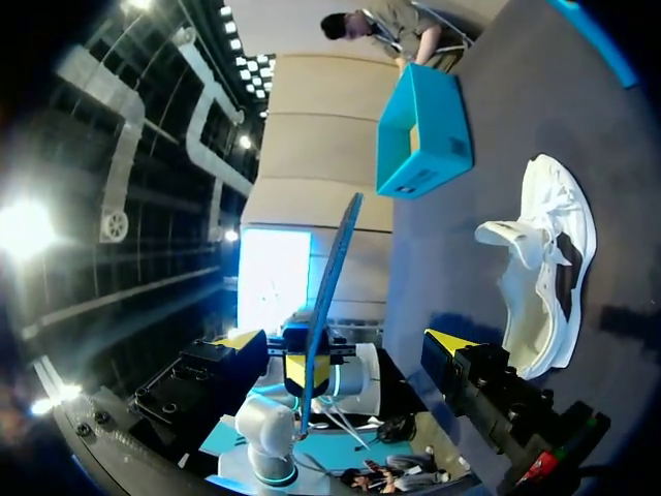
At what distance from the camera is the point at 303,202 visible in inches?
82.36

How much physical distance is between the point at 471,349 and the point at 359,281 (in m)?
2.076

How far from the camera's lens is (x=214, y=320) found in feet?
17.313

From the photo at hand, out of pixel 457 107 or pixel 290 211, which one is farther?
pixel 290 211

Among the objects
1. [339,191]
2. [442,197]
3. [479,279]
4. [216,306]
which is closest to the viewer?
[479,279]

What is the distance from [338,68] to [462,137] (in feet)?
8.018

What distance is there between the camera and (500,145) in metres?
0.301

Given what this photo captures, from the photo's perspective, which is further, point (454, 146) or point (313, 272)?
point (313, 272)

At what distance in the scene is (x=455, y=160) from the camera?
1.300ft

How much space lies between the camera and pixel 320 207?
2.078 metres

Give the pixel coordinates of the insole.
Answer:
(331,278)

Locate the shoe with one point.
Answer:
(548, 258)

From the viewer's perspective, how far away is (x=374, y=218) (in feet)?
6.823

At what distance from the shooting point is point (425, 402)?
0.500 metres

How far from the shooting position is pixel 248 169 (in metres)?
5.248

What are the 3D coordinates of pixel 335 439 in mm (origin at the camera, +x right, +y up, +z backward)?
(-127, -2331, -2000)

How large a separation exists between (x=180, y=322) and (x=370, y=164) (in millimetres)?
5386

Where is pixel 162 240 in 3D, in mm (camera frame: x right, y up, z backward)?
(-3931, 302, -3465)

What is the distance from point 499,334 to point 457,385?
0.340m
